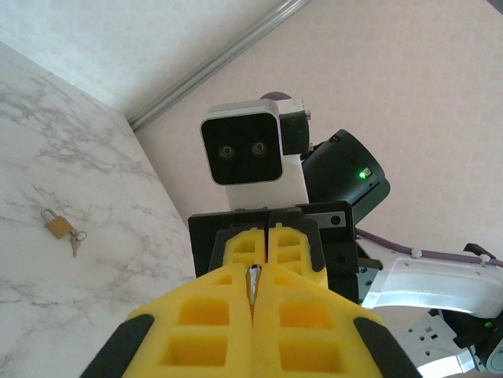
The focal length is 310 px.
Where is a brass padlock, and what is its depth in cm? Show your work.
Pixel: (58, 224)
Edges: (43, 210), (67, 234)
Apparent size = √((67 - 43)² + (234 - 210)²) = 34 px
Actual size ≈ 4.4 cm
Depth = focal length · actual size / apparent size = 310 · 4.4 / 34 = 40.1 cm
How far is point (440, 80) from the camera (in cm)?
75.4
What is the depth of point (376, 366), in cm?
5.1
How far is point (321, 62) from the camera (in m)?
0.831
